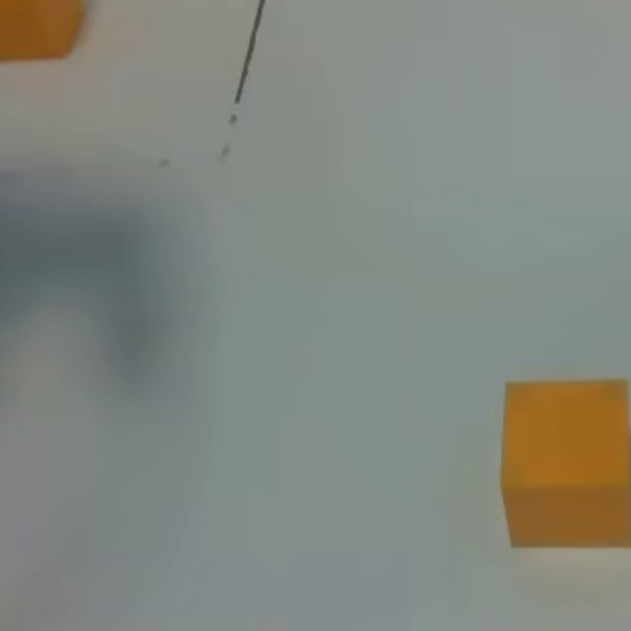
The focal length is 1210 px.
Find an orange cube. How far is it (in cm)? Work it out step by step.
Location: (566, 430)
Edge pixels: (568, 382), (568, 546)
Size in pixels = 546 - 382 = 164 px
Physical size ≈ 5.3 cm
Distance = focal length * physical size / size in pixels = 1210 * 5.3 / 164 = 39.1 cm
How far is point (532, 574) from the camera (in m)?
0.40
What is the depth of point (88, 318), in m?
0.49
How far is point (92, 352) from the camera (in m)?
0.48
